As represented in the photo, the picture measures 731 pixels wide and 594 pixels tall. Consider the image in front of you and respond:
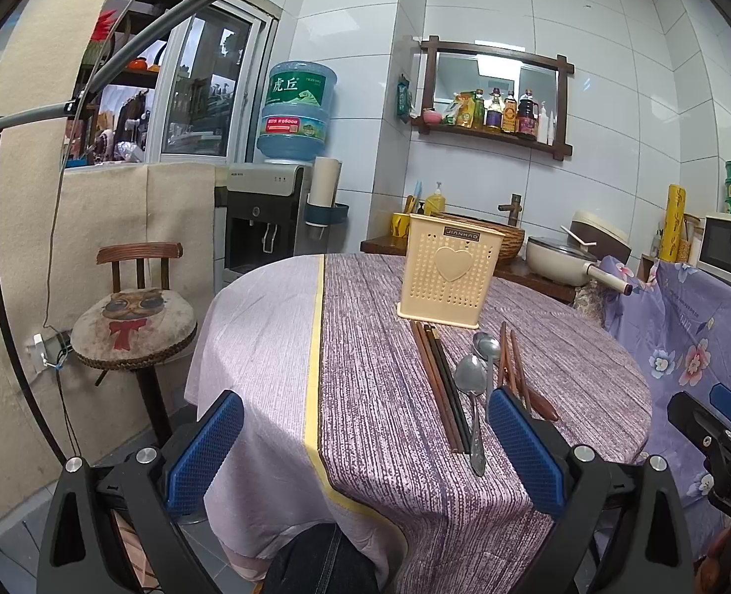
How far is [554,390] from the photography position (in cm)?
30.3

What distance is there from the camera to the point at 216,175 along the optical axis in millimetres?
968

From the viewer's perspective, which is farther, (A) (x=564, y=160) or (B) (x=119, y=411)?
(A) (x=564, y=160)

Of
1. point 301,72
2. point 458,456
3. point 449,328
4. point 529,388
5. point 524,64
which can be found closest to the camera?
point 458,456

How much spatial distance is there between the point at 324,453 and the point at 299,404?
5.9 cm

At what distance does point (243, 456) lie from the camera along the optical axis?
0.253m

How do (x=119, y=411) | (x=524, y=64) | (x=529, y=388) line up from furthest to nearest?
(x=524, y=64), (x=119, y=411), (x=529, y=388)

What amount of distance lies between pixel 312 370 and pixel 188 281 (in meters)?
0.887

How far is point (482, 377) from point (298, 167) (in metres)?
0.839

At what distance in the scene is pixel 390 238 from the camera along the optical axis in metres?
1.257

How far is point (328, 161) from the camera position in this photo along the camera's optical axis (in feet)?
2.960

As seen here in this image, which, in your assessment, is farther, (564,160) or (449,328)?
(564,160)

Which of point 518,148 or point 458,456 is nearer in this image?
point 458,456

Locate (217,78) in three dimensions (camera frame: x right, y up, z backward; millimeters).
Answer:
(-576, 856, -859)

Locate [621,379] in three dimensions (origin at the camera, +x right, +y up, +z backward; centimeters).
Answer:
(38.8, -12.2, -32.8)

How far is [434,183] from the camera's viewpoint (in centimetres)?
136.1

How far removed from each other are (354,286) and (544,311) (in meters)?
0.421

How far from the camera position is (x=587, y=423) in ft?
0.793

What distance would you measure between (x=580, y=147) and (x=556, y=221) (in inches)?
15.56

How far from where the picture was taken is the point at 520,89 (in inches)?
41.72

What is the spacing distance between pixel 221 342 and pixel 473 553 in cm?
34.1

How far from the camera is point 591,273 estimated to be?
2.562 feet

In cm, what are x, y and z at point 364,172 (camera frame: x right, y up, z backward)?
(-0.3, 46.9, -108.5)
